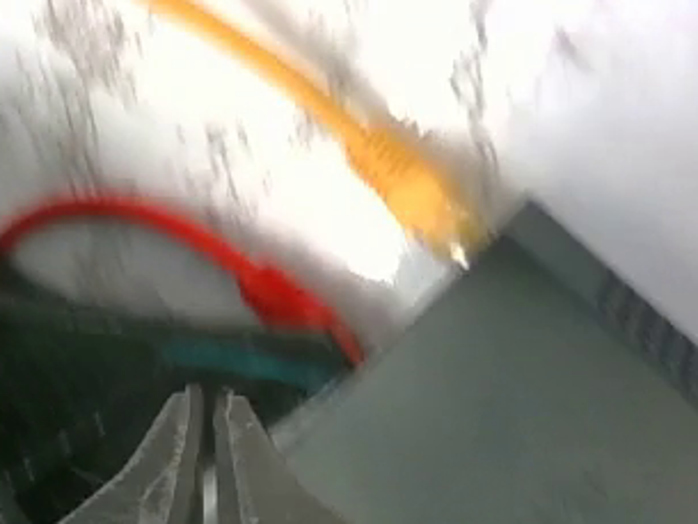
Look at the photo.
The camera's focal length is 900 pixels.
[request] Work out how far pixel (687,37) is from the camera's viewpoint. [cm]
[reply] 17.7
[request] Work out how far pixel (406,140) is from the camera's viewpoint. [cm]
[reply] 20.4
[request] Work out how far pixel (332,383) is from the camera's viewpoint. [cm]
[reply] 20.3
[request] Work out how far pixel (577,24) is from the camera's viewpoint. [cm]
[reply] 18.3
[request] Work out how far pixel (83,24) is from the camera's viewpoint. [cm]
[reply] 22.6
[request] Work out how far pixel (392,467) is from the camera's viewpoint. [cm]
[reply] 19.9
